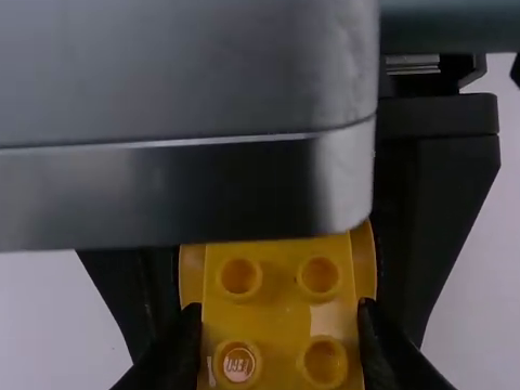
Where along the depth axis is the yellow studded block at x=283, y=327, counting from the camera? Answer in a sentence.
The scene depth at the yellow studded block at x=283, y=327 is 84 millimetres.
